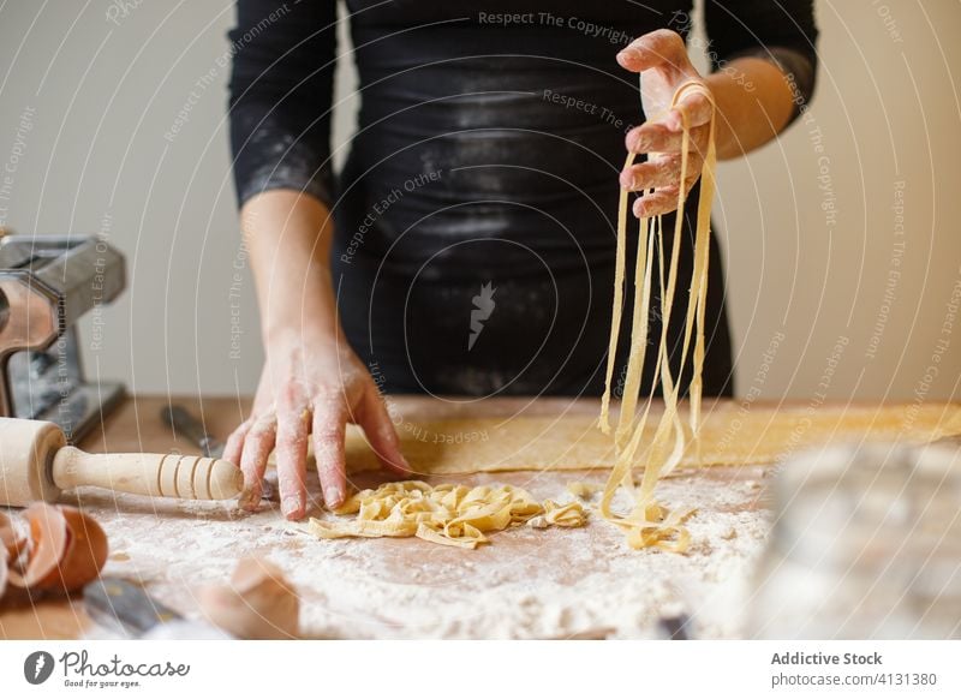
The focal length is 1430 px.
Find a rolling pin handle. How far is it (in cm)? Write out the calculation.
Pixel: (149, 473)
Opposite edges: (53, 466), (243, 481)
Apparent size = √((243 - 53)² + (481 - 466)²) = 191 px
Real size ≈ 11.3 cm
Depth = focal length · real size / apparent size = 1430 · 11.3 / 191 = 84.6 cm
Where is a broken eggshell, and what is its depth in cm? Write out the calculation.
Pixel: (254, 602)
Opposite edges: (197, 595), (299, 609)
Apparent size = √((299 - 197)² + (609 - 595)²) = 103 px
Real size ≈ 5.6 cm
Depth = focal length · real size / apparent size = 1430 · 5.6 / 103 = 77.7 cm
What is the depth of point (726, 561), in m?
0.812
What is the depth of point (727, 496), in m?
0.900
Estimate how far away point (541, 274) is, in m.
1.093
